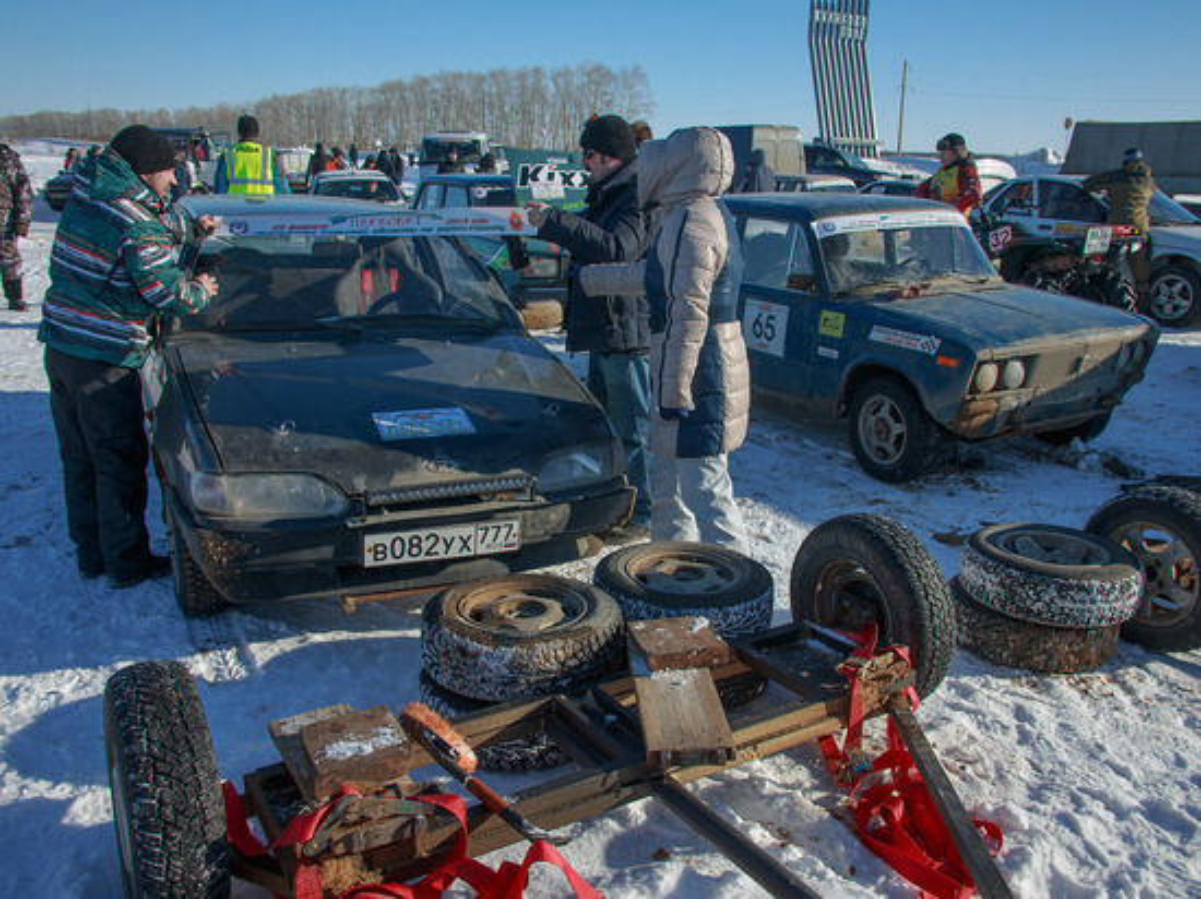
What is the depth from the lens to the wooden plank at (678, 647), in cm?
260.7
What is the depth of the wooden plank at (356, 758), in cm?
203.7
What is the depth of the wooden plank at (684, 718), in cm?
231.4
